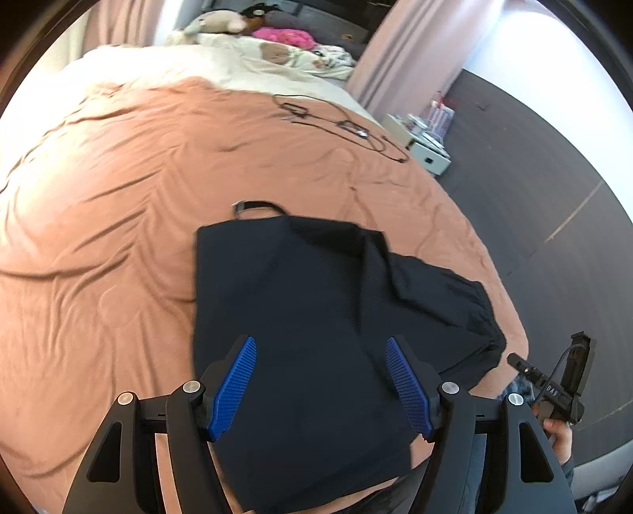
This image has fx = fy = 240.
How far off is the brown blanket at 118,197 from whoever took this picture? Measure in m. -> approx. 0.262 m
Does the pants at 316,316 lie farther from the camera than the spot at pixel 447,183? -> no
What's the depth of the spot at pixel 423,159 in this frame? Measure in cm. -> approx. 132.4 cm
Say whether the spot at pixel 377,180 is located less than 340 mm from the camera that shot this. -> no
